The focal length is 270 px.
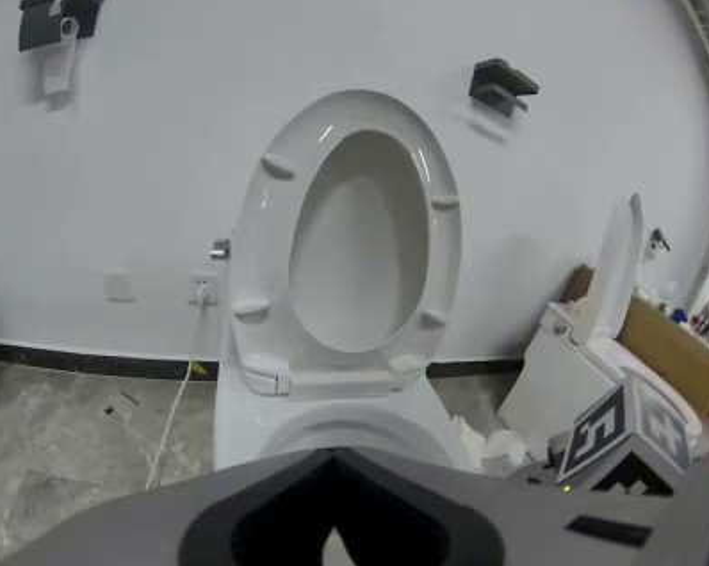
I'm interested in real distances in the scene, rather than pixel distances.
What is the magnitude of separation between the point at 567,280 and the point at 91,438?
6.123ft

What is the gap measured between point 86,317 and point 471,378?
1.514 m

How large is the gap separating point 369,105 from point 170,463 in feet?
2.816

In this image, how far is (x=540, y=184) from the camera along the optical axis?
2.784 ft

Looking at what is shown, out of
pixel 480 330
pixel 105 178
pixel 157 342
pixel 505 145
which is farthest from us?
pixel 480 330

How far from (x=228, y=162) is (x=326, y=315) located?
1.444 ft

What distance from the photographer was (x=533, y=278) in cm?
102.4

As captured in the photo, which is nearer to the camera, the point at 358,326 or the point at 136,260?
the point at 358,326

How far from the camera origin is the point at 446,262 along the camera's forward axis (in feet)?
1.386

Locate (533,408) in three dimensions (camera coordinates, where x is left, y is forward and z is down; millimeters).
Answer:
(-649, 814, 423)

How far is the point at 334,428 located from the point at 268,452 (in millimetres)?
151

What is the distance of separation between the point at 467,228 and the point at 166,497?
916 mm

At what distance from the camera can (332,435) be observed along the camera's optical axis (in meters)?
0.432

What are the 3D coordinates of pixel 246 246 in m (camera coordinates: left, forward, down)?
(0.132, 0.316, -0.048)

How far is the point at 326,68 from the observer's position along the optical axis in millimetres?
539

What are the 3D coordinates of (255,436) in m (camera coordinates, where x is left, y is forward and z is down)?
(0.125, 0.294, 0.198)

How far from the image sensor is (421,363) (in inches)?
17.58

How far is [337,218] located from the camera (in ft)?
1.321

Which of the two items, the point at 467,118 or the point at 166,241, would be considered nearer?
the point at 166,241

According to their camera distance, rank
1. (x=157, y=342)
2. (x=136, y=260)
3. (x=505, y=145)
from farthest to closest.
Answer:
(x=505, y=145)
(x=157, y=342)
(x=136, y=260)

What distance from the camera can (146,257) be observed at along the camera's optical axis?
0.574m

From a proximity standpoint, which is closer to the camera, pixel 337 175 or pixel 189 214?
pixel 337 175

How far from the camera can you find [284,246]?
327 mm
